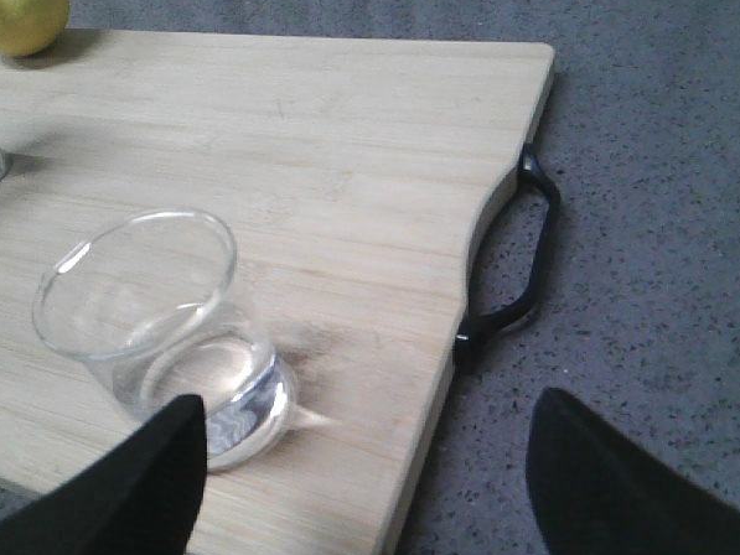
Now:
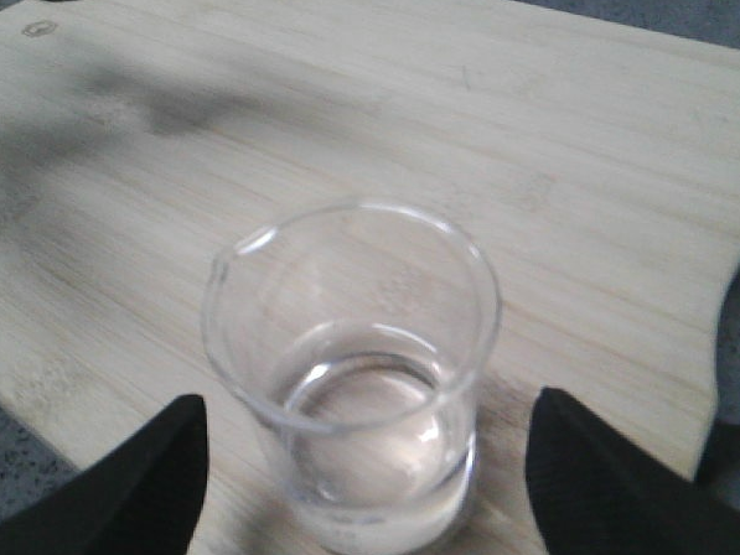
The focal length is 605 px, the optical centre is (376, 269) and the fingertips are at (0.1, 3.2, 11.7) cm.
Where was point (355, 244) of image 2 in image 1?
[150, 250]
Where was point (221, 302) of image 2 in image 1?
[50, 308]
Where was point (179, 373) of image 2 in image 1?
[62, 386]
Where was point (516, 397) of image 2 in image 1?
[324, 335]
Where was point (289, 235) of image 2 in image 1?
[99, 253]
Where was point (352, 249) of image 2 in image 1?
[156, 254]
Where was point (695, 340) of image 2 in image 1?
[451, 264]
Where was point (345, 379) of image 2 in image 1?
[187, 352]
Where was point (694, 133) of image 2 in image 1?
[454, 114]
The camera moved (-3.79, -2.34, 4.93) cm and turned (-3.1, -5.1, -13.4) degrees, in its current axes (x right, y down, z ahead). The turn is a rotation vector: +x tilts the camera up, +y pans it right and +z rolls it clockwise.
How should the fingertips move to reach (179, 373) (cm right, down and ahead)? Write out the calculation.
Same point in image 1: (62, 386)
Lens distortion: small
Without the rotation = (62, 386) rotated by (3.1, 5.1, 13.4) degrees = (115, 282)
Disparity in y = 282 − 373 = -91 px
Pixels from centre = 282 − 269 = 13 px
Depth = (focal length × move down − pixels from centre × move ahead) ÷ disparity = (605 × (-2.34) − 13 × 4.93) ÷ (-91) = (-1415.7 − 64.09) ÷ (-91) = -1479.79 ÷ (-91) = 16.3 cm
Right of the camera = (x − centre x) × depth ÷ focal length = (179 − 376) × 16.3 ÷ 605 = -5.3 cm
Down from the camera = (y − centre y) × depth ÷ focal length = (373 − 269) × 16.3 ÷ 605 = 2.8 cm
Offset = (right, down, depth) − fingertips = (-5.3, 2.8, 16.3) − (0.1, 3.2, 11.7) = (-5.4, -0.4, 4.6) cm
Between the fingers? no
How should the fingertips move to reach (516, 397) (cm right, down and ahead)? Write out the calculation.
Same point in image 1: (324, 335)
Lens distortion: small
Without the rotation = (324, 335) rotated by (3.1, 5.1, 13.4) degrees = (368, 295)
Disparity in x = 368 − 516 = -148 px
Pixels from centre = 368 − 376 = -8 px
Depth = (focal length × move right − pixels from centre × move ahead) ÷ disparity = (605 × (-3.79) − (-8) × 4.93) ÷ (-148) = (-2292.95 − (-39.44)) ÷ (-148) = -2253.51 ÷ (-148) = 15.2 cm
Right of the camera = (x − centre x) × depth ÷ focal length = (516 − 376) × 15.2 ÷ 605 = 3.5 cm
Down from the camera = (y − centre y) × depth ÷ focal length = (397 − 269) × 15.2 ÷ 605 = 3.2 cm
Offset = (right, down, depth) − fingertips = (3.5, 3.2, 15.2) − (0.1, 3.2, 11.7) = (3.4, 0.0, 3.5) cm
Between the fingers? no
